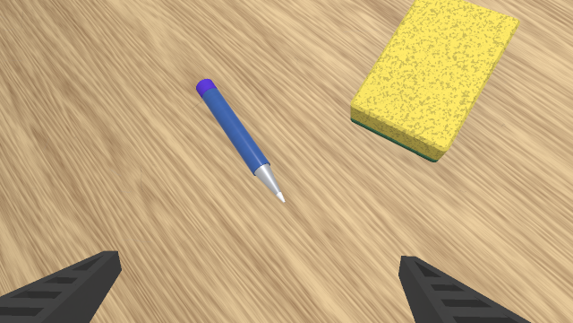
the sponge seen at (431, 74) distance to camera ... 22.2 centimeters
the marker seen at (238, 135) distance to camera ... 25.3 centimeters
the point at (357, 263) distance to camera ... 22.6 centimeters
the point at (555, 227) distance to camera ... 21.0 centimeters
